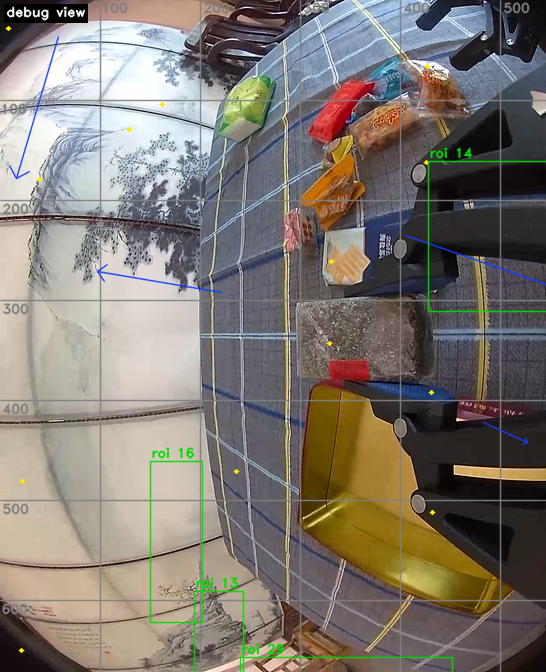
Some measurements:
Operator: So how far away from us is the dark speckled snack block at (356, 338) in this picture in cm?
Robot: around 10.2 centimetres
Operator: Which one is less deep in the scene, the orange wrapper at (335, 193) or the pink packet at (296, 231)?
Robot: the orange wrapper
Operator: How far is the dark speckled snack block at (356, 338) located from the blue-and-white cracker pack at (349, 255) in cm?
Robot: around 14.9 centimetres
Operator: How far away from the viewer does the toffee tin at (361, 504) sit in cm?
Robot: around 23.0 centimetres
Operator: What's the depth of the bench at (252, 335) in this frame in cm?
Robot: around 37.9 centimetres
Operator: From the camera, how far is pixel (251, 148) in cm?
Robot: around 37.9 centimetres
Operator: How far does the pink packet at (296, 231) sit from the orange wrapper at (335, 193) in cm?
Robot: around 6.0 centimetres
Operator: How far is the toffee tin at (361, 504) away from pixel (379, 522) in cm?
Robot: around 3.0 centimetres
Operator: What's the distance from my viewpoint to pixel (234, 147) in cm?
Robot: around 43.3 centimetres
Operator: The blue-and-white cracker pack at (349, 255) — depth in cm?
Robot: around 22.6 centimetres
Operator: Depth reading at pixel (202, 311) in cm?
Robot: around 52.3 centimetres
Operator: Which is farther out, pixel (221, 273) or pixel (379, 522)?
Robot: pixel (221, 273)
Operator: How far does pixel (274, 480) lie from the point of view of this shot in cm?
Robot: around 34.8 centimetres
